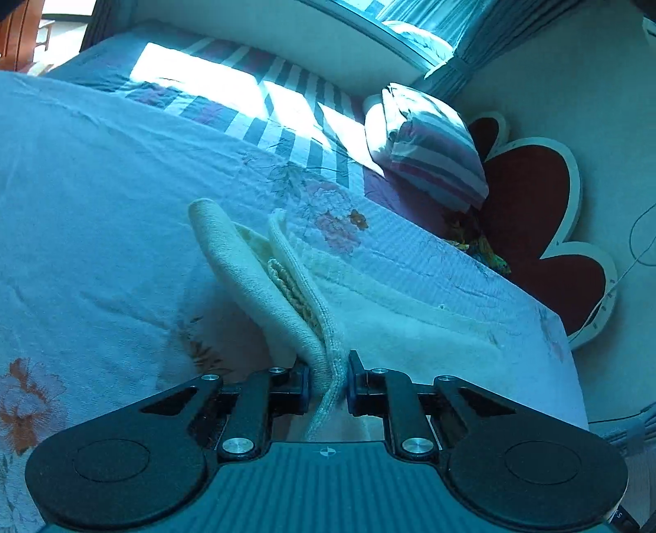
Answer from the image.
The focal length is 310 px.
Is it more than 400 millimetres from the camera to the surface at (242, 108)?
Options: No | Yes
Yes
The bedspread at (102, 213) and the striped sheet at (246, 95): which is further from the camera?
Options: the striped sheet | the bedspread
the striped sheet
Which is more close to camera, the surface at (389, 38) or the surface at (145, 272)?
Options: the surface at (145, 272) | the surface at (389, 38)
the surface at (145, 272)
Which is at a greater distance from the camera, the surface at (312, 43) or the surface at (535, 345)?
Options: the surface at (312, 43) | the surface at (535, 345)
the surface at (312, 43)
How far back from the lens is the surface at (563, 148)?
Options: 480 millimetres | 961 millimetres
961 millimetres
